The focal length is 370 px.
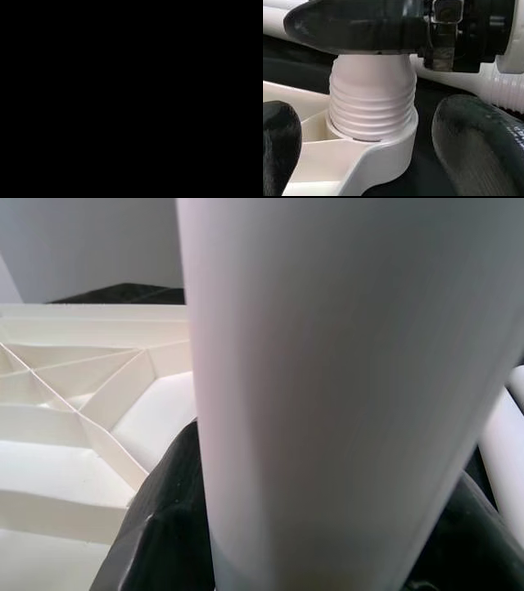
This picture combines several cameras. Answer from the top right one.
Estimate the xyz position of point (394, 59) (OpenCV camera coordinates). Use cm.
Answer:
(0.0, -2.0, 19.2)

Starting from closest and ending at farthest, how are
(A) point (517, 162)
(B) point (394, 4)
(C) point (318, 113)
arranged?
(A) point (517, 162) < (B) point (394, 4) < (C) point (318, 113)

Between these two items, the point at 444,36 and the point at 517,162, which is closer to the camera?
the point at 517,162

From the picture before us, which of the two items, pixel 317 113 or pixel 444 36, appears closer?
pixel 444 36

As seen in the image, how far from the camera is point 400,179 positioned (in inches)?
9.18

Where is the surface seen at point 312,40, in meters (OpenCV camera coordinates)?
(-0.036, -0.025, 0.160)

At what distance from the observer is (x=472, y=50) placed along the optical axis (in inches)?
6.84

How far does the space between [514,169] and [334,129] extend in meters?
0.156

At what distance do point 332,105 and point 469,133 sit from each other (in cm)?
14.1

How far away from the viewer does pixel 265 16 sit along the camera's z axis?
0.367 meters

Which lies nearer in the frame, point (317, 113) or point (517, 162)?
point (517, 162)

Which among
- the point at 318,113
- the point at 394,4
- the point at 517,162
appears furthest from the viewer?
the point at 318,113

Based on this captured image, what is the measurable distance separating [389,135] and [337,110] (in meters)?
0.032

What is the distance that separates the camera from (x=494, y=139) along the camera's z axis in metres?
0.077

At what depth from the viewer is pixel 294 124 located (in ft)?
0.313

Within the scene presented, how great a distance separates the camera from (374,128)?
8.16 inches

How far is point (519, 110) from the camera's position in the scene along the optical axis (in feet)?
0.969

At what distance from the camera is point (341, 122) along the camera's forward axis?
8.29 inches

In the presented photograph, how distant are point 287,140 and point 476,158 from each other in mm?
43

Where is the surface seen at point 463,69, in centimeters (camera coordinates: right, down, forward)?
(3.3, -1.4, 18.6)

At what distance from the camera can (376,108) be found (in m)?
0.203

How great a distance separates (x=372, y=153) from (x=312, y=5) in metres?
0.090
